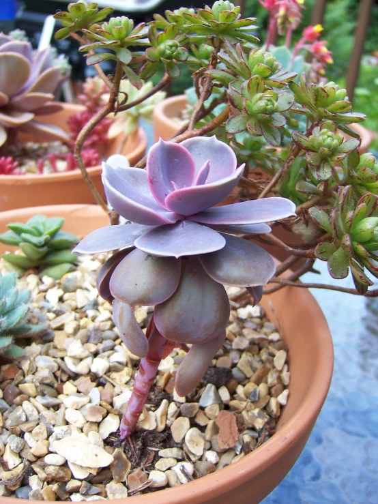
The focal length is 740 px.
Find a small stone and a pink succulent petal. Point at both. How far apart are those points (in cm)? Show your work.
Small stone: at (82, 451), depth ≈ 40.8 cm
Pink succulent petal: at (247, 211), depth ≈ 34.1 cm
Gap across the image ≈ 15.4 cm
Depth gap = 40.8 - 34.1 = 6.7 cm
Distance = √(gap across the image² + depth gap²) = √(15.4² + 6.7²) = 16.8 cm
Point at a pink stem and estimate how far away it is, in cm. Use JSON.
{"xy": [142, 380], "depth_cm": 39.4}
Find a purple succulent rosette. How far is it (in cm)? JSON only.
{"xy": [181, 247], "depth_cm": 32.1}
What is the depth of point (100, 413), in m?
0.44
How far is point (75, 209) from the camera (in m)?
0.59
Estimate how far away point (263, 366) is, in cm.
47.8
